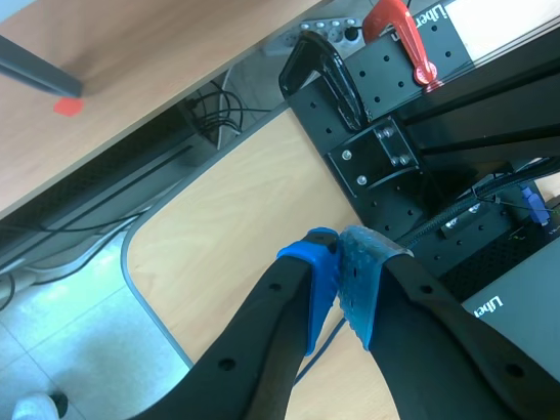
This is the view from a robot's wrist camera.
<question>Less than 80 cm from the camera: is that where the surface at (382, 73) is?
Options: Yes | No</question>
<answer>Yes</answer>
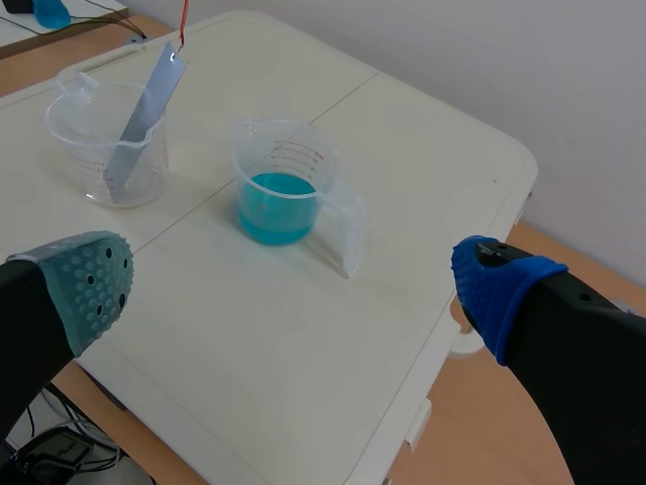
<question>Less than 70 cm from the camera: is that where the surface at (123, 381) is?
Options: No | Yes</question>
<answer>Yes</answer>
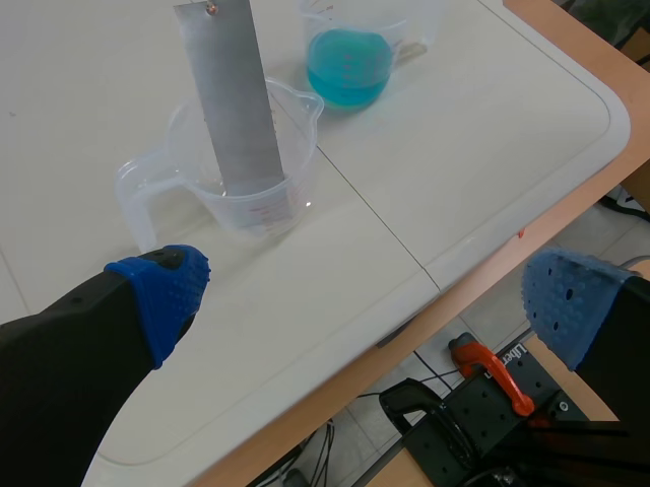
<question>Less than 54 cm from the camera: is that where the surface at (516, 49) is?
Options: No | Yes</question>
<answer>Yes</answer>
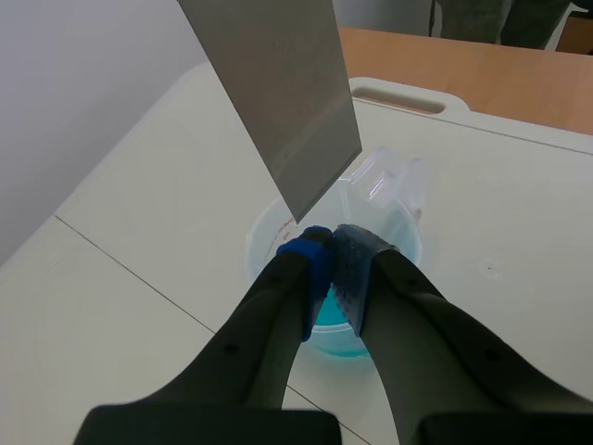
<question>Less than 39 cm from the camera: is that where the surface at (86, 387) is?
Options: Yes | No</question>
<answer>Yes</answer>
